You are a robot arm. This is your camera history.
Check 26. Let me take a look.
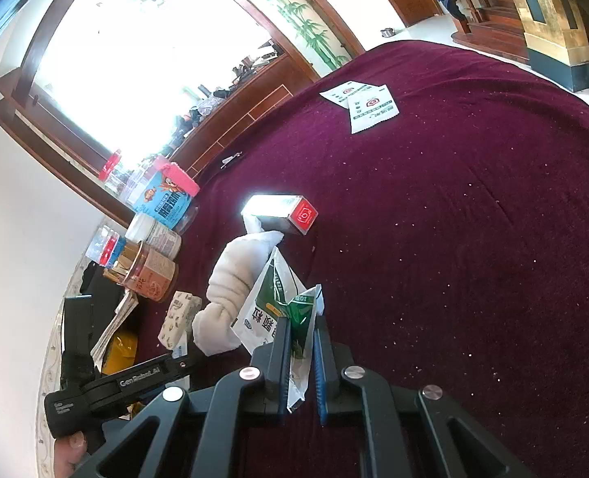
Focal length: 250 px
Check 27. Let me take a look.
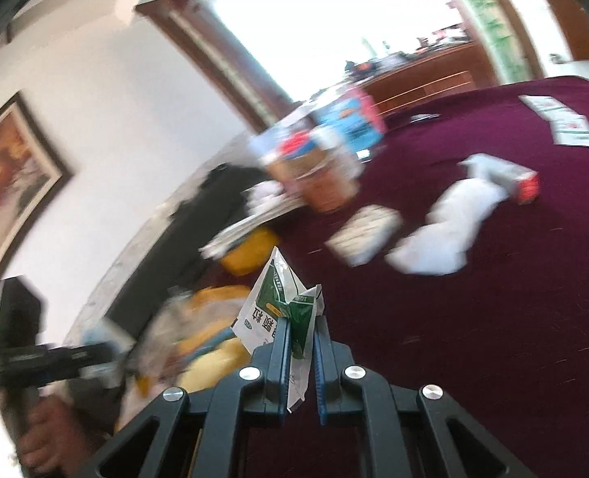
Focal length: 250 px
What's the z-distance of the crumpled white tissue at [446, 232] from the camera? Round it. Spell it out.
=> Eighteen centimetres.
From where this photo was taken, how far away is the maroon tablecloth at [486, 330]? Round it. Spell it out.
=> Thirteen centimetres.
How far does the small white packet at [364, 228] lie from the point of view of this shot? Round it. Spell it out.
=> Twenty-eight centimetres.
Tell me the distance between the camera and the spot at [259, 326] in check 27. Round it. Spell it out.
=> Sixteen centimetres.
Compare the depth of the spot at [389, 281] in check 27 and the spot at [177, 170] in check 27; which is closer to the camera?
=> The spot at [389, 281] in check 27.
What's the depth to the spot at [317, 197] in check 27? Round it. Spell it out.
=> Forty centimetres.
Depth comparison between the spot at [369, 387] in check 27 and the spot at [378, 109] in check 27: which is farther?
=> The spot at [378, 109] in check 27.
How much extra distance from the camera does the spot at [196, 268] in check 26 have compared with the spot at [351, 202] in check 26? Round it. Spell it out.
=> Thirteen centimetres.
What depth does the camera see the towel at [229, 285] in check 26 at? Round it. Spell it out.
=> Twenty-one centimetres.
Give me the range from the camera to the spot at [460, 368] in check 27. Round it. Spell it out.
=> Thirteen centimetres.
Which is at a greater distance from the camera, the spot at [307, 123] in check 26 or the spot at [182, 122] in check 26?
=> The spot at [182, 122] in check 26.
